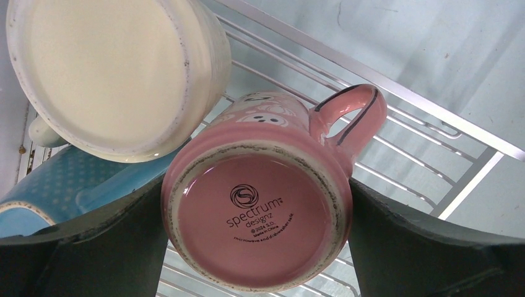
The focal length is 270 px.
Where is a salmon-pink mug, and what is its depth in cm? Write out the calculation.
Pixel: (257, 195)
Edge pixels: (183, 148), (351, 202)
Span in the image = sqrt((351 - 183)^2 + (202 - 148)^2) = 176 px
Actual span ≈ 7.2 cm
Distance = focal length * actual span / span in the image = 270 * 7.2 / 176 = 11.0 cm
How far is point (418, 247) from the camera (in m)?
0.075
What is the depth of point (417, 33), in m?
0.228
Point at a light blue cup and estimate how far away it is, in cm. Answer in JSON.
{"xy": [79, 182], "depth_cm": 15.3}
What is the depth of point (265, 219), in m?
0.111
